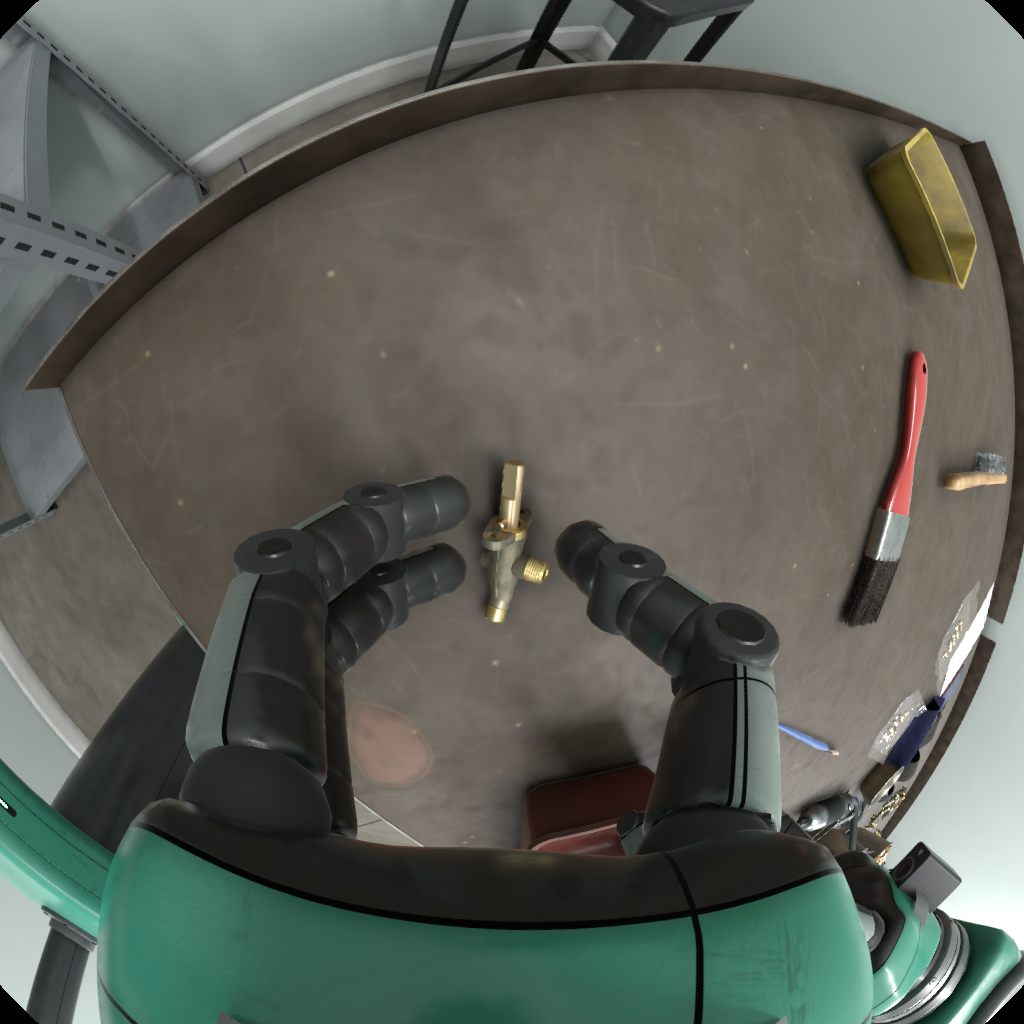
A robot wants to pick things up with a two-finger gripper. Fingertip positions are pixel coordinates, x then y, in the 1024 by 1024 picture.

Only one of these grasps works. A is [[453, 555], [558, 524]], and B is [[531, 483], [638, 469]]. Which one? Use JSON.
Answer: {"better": "A", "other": "misses"}

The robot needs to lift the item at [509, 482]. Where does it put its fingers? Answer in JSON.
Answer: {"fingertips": [[452, 547], [565, 533]]}

